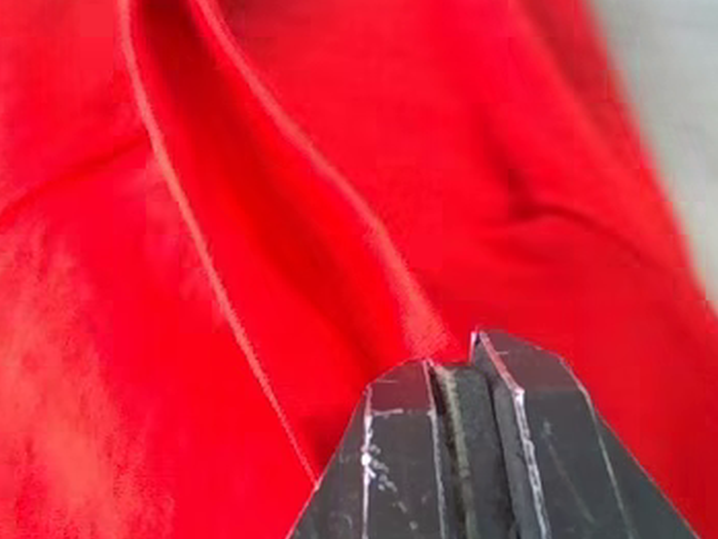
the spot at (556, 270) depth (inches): 6.1
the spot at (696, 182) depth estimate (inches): 7.8
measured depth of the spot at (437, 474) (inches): 2.6
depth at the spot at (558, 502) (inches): 2.4
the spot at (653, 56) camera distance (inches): 9.5
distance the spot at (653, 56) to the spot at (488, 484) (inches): 8.2
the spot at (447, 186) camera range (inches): 6.6
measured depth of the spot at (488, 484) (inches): 2.6
